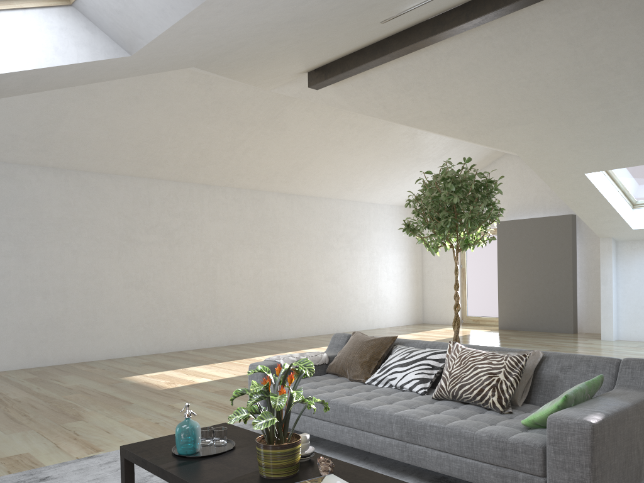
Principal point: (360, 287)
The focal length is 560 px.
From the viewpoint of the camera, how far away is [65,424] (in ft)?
14.9

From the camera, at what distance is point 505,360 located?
309 centimetres

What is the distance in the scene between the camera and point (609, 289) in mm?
9300

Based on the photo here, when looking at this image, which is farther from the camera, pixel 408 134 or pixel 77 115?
pixel 408 134

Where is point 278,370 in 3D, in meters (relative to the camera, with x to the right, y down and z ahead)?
(-0.35, 0.36, 2.41)

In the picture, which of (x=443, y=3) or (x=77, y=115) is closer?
(x=443, y=3)

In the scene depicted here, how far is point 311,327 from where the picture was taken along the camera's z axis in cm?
1106

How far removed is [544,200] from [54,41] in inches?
383

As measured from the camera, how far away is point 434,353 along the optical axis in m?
3.66

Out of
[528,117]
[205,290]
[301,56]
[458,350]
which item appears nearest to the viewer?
[458,350]

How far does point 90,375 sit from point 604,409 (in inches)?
249

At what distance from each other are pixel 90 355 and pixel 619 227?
8.30m

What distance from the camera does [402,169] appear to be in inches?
435

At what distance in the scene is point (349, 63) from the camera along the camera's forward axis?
6280mm

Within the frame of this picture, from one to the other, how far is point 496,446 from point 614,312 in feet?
25.0

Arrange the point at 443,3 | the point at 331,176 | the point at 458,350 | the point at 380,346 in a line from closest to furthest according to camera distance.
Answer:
the point at 458,350, the point at 380,346, the point at 443,3, the point at 331,176

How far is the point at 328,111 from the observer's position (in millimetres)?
8388

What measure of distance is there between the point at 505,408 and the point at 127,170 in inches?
288

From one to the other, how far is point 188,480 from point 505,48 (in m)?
5.15

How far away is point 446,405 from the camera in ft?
10.4

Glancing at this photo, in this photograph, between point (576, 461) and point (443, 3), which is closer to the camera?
point (576, 461)

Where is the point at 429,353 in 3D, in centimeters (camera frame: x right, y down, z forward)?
(45, 43, 367)

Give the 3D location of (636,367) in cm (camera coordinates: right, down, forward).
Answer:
(143, 41, 290)
